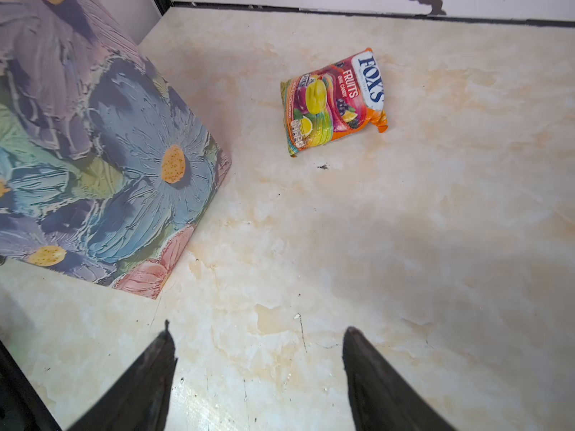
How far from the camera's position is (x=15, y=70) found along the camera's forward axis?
0.326 ft

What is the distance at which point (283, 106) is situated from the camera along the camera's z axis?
361 millimetres

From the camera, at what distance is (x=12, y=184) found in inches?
4.78

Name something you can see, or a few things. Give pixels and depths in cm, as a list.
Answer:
- bright candy packet [332,101]: 32.6 cm
- paper bag [71,149]: 13.4 cm

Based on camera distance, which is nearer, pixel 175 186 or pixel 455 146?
pixel 175 186

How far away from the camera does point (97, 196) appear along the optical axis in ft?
0.543

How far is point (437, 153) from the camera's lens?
1.041ft

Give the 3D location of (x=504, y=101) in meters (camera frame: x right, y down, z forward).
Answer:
(0.263, -0.132, 0.330)

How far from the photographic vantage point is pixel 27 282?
33.4 centimetres

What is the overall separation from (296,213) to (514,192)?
231 millimetres

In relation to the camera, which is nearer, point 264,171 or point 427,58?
point 264,171

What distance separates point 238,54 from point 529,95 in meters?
0.437

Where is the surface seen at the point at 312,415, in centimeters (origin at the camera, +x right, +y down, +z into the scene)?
(2.1, 17.6, 24.0)

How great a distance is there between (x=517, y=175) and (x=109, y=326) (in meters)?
0.511

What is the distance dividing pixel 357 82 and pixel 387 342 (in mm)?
288

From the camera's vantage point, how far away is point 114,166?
166 mm

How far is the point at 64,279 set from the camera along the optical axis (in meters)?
0.328
